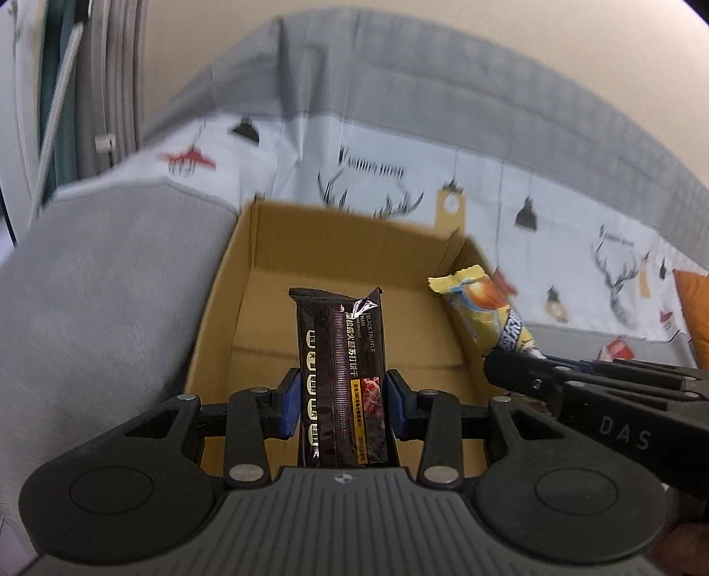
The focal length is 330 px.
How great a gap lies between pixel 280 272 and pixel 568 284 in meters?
0.564

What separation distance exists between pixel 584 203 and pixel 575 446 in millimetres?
745

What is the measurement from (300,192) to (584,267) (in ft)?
2.000

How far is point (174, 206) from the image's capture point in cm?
28.0

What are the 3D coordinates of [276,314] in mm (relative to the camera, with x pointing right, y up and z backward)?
(-89, -30, -371)

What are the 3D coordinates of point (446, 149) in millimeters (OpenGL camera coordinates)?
(171, 257, -562)

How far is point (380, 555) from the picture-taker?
38 mm

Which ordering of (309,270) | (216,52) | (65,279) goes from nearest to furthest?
(65,279) < (309,270) < (216,52)

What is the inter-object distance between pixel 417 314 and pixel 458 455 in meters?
0.368

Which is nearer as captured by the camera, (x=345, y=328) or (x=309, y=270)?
(x=345, y=328)

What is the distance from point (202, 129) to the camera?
43.3 centimetres

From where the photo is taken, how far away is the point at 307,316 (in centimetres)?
15.7

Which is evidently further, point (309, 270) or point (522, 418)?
point (309, 270)

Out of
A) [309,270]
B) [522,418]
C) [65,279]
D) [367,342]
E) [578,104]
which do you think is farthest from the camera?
[578,104]

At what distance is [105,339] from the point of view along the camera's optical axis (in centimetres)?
16.7

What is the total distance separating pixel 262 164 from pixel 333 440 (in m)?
0.436

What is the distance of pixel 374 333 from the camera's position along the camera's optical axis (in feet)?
0.494

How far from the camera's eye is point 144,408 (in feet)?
0.552

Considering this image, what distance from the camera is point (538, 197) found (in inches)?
23.02

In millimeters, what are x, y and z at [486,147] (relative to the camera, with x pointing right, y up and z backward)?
(256, 272, -564)

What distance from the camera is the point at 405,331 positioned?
1.316 ft

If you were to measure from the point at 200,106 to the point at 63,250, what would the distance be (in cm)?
45.0

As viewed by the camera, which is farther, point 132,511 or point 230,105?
point 230,105
